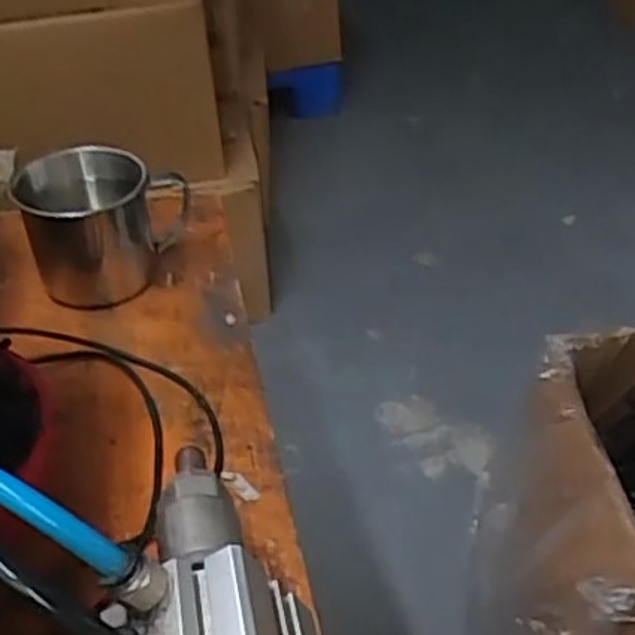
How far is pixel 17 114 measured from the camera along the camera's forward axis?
1396 mm

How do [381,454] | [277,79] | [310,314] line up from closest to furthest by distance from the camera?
[381,454], [310,314], [277,79]

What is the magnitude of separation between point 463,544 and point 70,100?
0.947 meters

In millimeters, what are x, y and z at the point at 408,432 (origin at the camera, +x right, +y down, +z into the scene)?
(158, 199, 1444)

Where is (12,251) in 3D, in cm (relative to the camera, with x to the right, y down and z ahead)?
(-18.7, -4.0, 51.8)

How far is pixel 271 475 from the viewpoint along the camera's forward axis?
39.1 centimetres

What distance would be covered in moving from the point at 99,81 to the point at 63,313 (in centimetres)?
96.6

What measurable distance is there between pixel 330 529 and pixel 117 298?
0.846 metres

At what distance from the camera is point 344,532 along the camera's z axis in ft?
4.123

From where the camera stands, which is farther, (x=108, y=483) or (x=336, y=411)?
(x=336, y=411)

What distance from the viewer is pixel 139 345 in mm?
466

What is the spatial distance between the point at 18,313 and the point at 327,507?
2.852ft

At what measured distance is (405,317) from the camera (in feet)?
5.029

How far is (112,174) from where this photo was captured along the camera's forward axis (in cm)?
51.4

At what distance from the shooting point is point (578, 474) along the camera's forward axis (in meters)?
0.772

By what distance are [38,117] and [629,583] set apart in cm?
117.4

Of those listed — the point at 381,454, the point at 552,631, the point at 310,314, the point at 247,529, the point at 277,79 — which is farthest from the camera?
the point at 277,79

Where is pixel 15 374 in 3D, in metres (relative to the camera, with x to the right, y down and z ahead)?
(-0.136, 0.026, 0.380)

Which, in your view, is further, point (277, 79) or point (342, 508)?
point (277, 79)

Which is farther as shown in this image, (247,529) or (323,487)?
(323,487)

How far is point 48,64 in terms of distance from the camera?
1.281m

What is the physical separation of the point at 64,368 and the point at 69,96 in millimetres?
1034

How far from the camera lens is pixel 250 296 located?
5.464ft
